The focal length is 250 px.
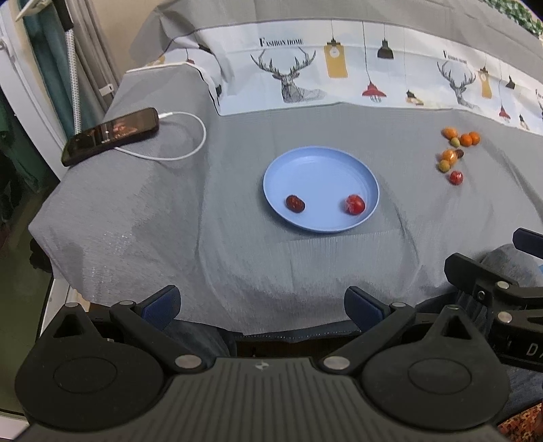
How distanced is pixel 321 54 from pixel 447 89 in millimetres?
463

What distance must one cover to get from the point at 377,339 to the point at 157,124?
14.71 inches

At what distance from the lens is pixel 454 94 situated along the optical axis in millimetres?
598

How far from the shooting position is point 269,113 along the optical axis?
605 mm

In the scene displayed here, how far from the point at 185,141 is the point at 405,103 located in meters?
0.631

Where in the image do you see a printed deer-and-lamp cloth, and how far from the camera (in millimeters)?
(339, 68), 621 millimeters

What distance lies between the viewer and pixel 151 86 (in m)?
0.419

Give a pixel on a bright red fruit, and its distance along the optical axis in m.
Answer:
(354,204), 0.385 m

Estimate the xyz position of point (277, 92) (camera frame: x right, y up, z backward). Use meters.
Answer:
(0.034, 0.379, -0.638)

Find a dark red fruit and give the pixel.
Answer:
(295, 203)

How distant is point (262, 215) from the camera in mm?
416

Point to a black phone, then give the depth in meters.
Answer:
[110, 136], 0.306 meters

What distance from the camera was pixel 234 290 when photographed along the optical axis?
354 millimetres

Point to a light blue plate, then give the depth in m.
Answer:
(322,163), 0.466 m

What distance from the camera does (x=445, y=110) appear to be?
22.50 inches

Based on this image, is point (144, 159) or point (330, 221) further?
point (330, 221)

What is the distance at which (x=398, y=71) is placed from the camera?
0.602 meters

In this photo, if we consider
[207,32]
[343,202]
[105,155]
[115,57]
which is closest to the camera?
[105,155]

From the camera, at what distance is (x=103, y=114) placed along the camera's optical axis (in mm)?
737

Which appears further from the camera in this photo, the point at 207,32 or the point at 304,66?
the point at 304,66

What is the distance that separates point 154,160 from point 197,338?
9.28 inches

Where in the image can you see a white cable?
[204, 135]

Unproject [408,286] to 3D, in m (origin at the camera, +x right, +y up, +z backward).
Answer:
(0.210, -0.086, -0.320)
